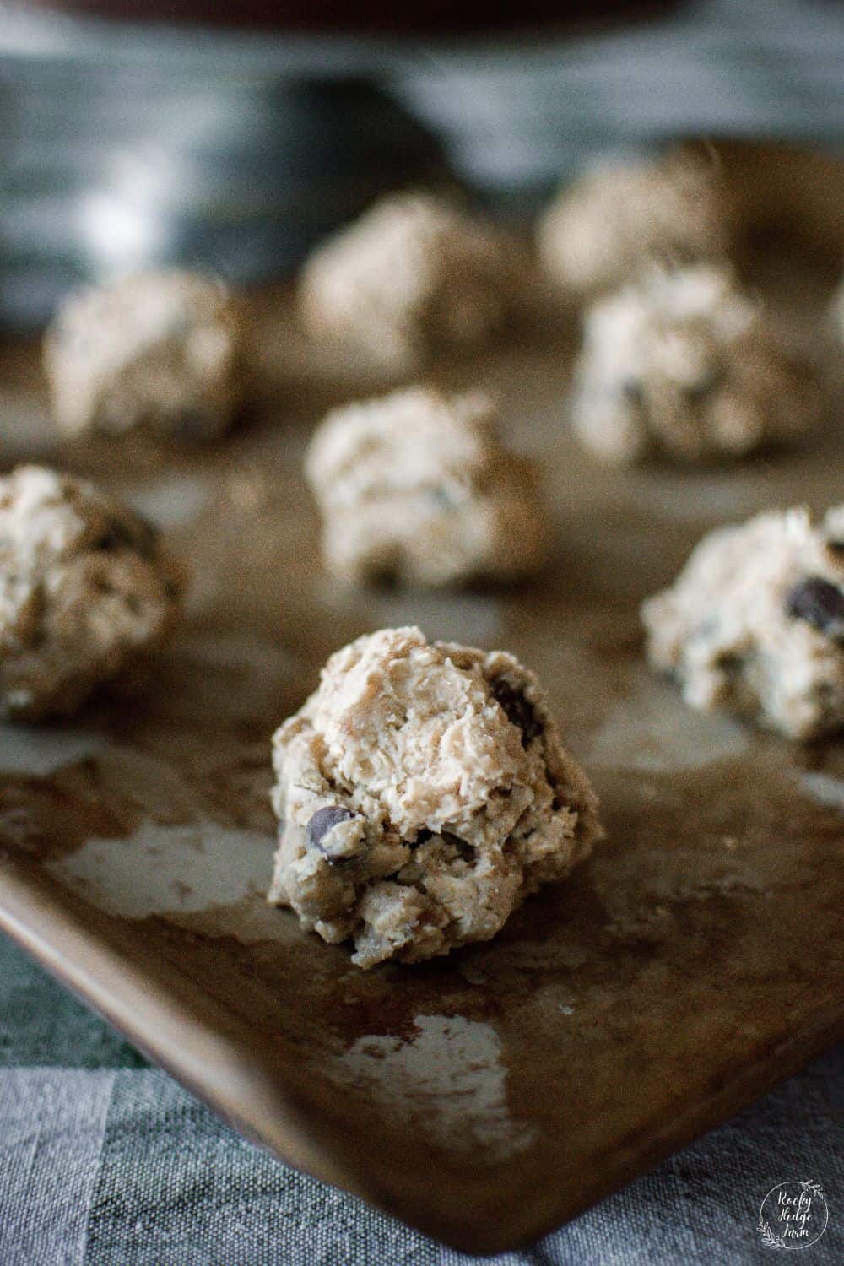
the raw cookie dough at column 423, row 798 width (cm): 4.2
